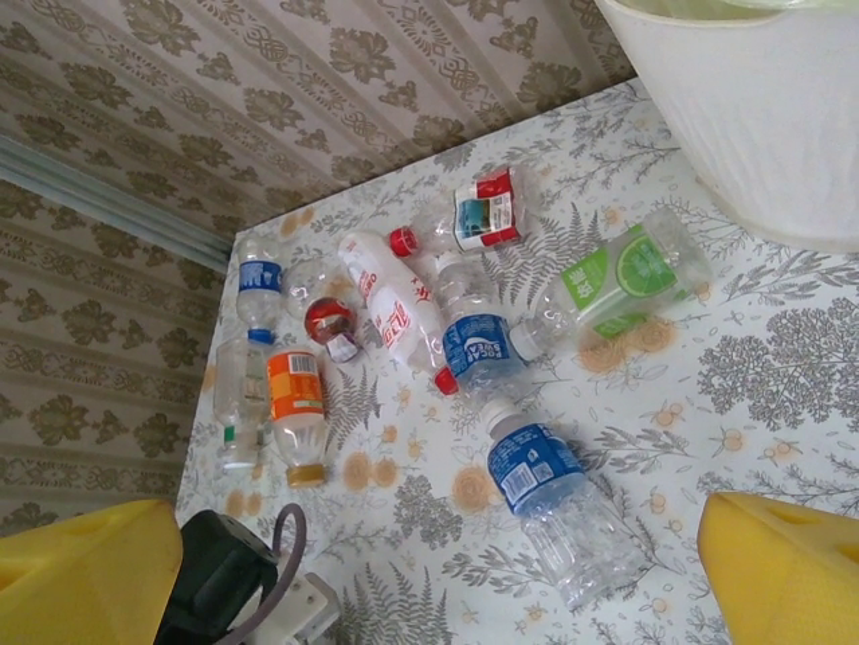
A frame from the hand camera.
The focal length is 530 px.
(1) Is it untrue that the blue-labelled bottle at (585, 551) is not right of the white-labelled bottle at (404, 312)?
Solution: yes
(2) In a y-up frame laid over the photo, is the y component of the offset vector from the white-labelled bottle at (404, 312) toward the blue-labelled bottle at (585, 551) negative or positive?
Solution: negative
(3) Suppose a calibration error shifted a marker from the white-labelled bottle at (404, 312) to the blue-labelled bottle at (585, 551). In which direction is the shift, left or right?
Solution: right
